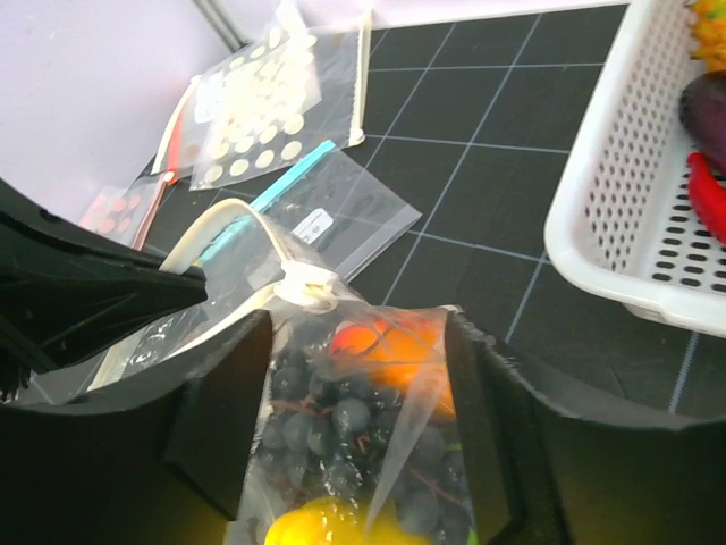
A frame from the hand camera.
The gripper's remaining advance to be level with the purple aubergine is 194 millimetres.
Considering the red chili and the blue strip @ column 286, row 182, the one nearest the gripper tips turns out to be the red chili.
The side offset from the fingertips to the purple aubergine works out to 229 millimetres right.
